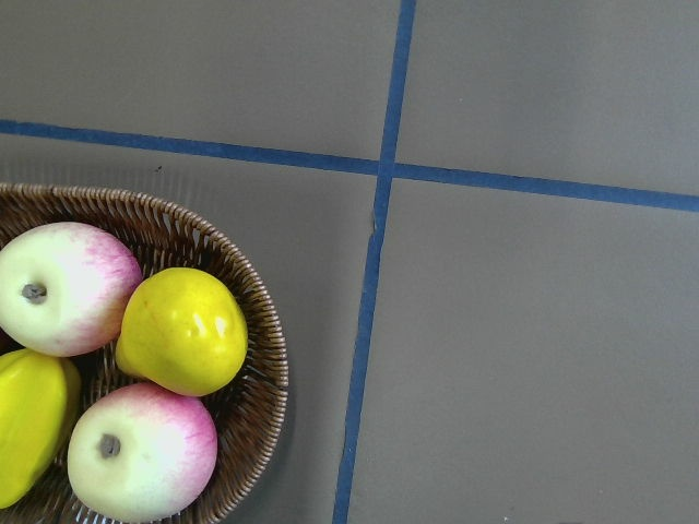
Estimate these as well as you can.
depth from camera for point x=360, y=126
About 34.4 centimeters
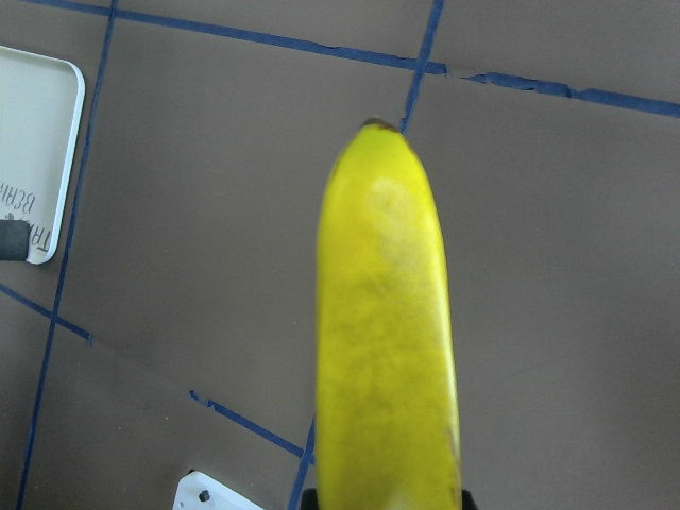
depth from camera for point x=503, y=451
About 42.3 centimeters
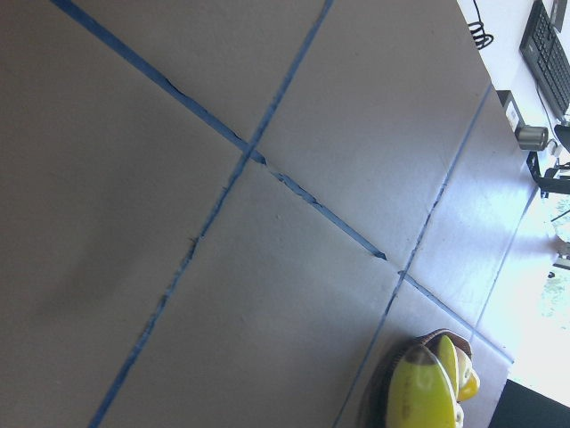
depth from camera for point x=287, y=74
About 44.8 centimeters
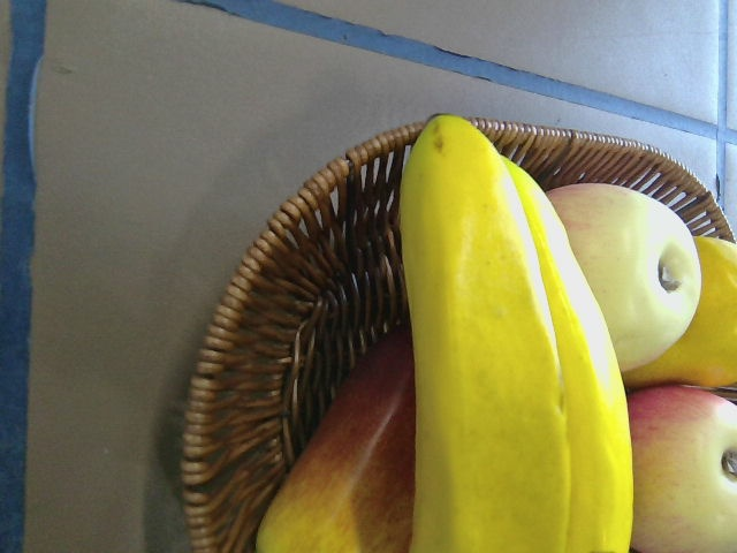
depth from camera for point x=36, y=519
About 17.4 centimeters
